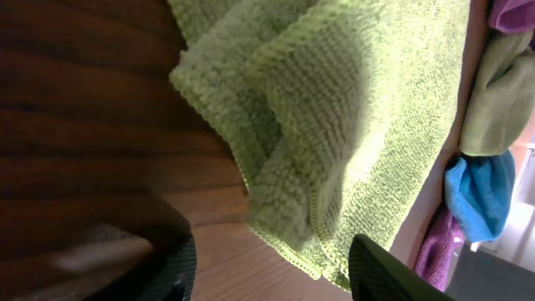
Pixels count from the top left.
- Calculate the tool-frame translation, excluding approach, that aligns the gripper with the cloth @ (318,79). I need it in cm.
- right by 1.9 cm, up by 5.2 cm
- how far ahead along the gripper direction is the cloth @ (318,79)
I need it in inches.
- 1.1 in
